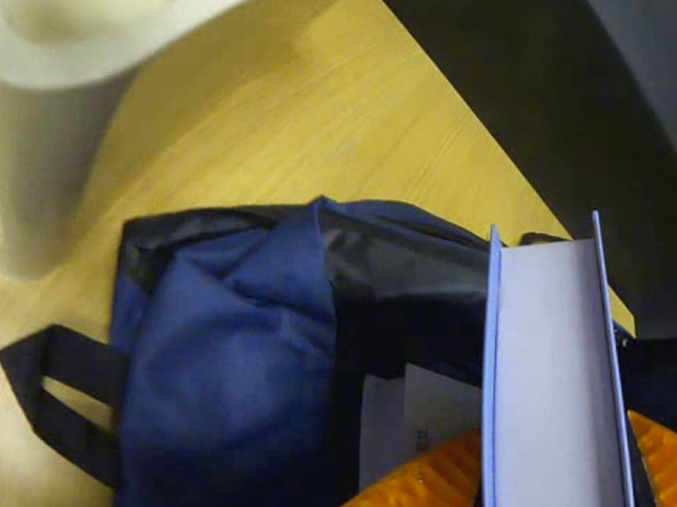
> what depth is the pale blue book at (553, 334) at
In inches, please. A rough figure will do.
5 in
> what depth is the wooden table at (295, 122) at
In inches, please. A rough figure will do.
12 in
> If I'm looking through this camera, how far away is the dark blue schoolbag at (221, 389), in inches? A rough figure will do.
7 in
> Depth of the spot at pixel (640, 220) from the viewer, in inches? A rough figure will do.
17 in
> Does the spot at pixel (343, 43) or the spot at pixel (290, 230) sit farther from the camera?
the spot at pixel (343, 43)
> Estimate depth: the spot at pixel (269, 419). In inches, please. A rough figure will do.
7 in
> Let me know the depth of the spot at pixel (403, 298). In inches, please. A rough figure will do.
8 in
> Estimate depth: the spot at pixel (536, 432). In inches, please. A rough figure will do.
4 in
